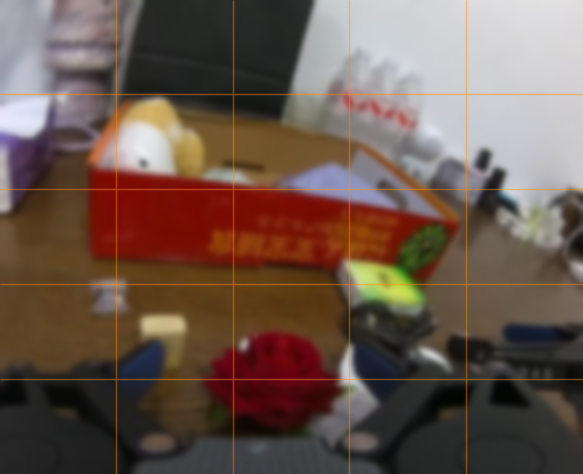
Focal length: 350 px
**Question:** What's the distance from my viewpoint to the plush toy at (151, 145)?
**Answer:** 25.9 centimetres

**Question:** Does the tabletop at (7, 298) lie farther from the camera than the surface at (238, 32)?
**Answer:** Nope

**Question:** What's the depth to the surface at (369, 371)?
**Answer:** 12.3 centimetres

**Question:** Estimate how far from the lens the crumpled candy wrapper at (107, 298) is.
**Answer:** 17.8 centimetres

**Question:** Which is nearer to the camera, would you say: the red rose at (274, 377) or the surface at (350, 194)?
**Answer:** The red rose at (274, 377)

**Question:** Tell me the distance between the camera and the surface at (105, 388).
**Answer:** 7.2 centimetres

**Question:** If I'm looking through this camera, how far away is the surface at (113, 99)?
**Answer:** 52.3 centimetres

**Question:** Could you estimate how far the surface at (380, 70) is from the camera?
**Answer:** 61.4 centimetres

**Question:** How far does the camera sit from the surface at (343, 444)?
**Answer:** 5.9 centimetres

